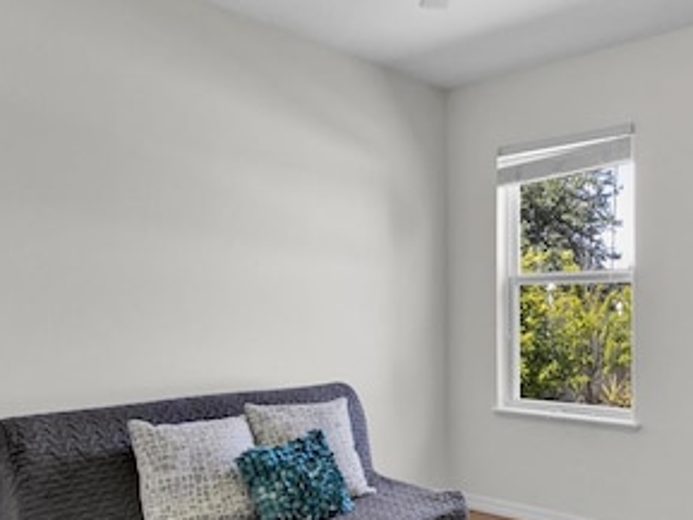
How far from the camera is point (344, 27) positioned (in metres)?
3.50

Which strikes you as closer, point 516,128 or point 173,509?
point 173,509

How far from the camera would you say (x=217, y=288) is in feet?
10.9

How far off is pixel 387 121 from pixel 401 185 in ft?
1.17

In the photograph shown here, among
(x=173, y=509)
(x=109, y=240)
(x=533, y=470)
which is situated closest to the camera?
(x=173, y=509)

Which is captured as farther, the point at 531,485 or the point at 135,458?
the point at 531,485

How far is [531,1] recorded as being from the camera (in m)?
3.00

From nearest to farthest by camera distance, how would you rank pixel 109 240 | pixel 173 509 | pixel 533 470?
pixel 173 509 → pixel 109 240 → pixel 533 470

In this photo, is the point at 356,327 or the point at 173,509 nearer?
the point at 173,509

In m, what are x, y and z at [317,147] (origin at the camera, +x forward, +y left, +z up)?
(3.71, 0.11, 0.55)

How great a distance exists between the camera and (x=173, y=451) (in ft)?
8.60

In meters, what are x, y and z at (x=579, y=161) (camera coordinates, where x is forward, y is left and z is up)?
(3.52, -1.20, 0.51)

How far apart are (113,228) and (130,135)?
0.38m

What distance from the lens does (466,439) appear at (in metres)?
4.05

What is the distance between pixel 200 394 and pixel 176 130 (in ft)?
3.67

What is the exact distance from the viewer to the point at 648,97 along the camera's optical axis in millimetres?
3250

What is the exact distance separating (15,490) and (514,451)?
7.71 feet

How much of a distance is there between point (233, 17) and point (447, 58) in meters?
1.07

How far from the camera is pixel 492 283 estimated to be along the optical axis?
13.0 feet

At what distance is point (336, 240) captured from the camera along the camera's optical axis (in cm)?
376

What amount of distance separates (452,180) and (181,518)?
2497 millimetres

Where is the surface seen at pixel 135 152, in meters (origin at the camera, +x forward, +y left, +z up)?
(3.14, 0.80, 0.42)

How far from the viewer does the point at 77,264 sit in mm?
2967
